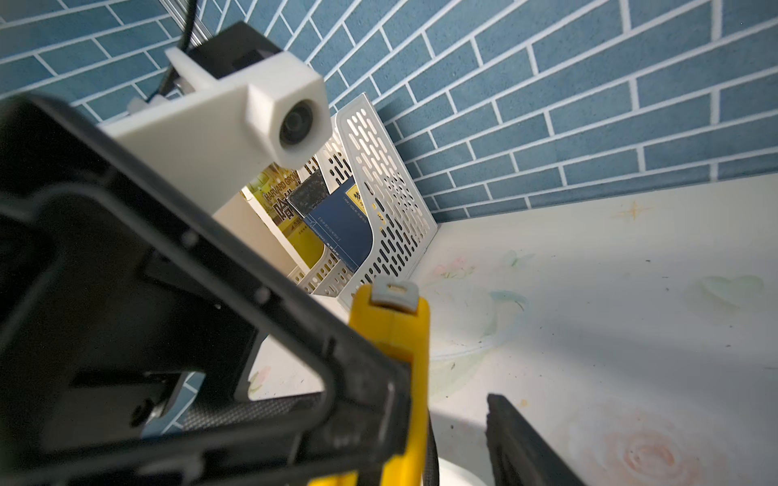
Query: Fingertips to the cream file organiser seen at (391,202): how far? A rough figure will do.
Result: 40 cm.
